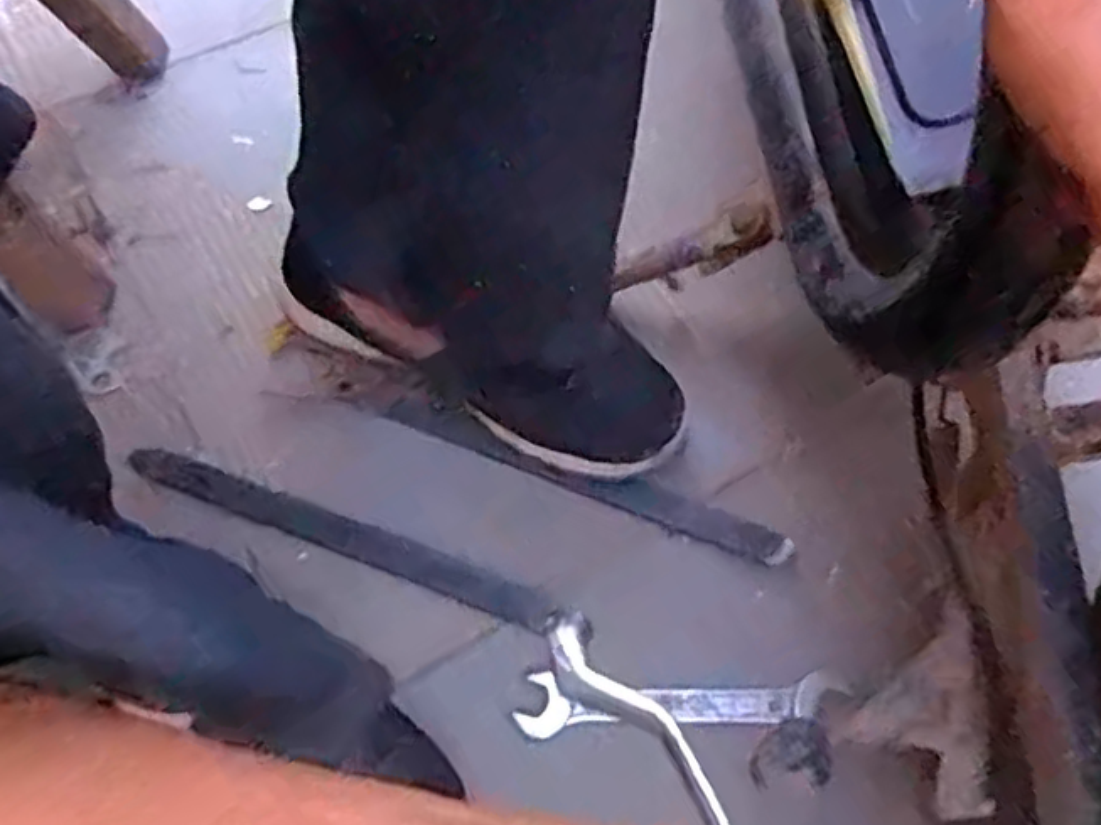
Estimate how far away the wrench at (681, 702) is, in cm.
51.7
